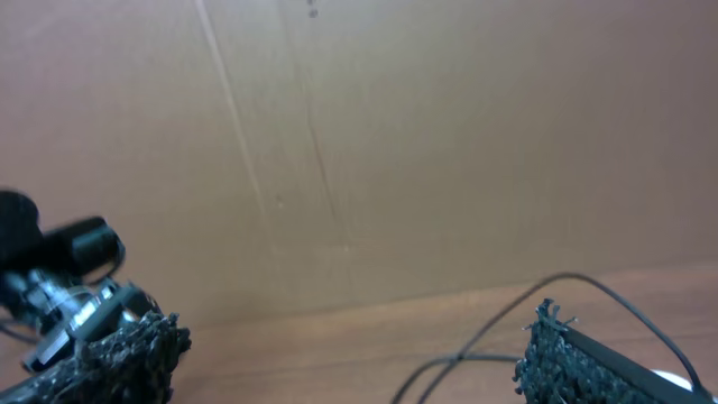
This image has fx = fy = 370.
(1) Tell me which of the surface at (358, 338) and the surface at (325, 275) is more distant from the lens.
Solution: It would be the surface at (325, 275).
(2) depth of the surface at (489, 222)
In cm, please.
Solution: 61.0 cm from the camera.
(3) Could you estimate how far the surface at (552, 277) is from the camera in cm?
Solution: The depth is 60.8 cm.
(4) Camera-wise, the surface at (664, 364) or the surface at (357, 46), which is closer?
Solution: The closer one is the surface at (664, 364).
